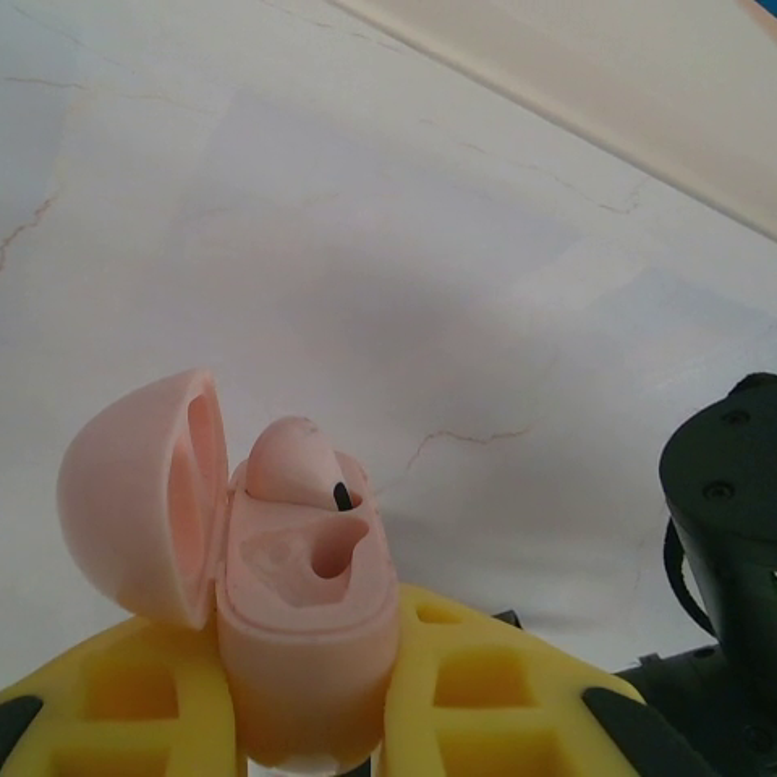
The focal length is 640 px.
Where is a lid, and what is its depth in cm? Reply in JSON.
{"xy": [144, 473], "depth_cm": 6.5}
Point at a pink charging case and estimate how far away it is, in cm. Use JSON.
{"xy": [188, 546], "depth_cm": 7.3}
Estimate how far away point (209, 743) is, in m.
0.06
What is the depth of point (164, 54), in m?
0.33
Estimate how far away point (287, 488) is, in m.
0.09
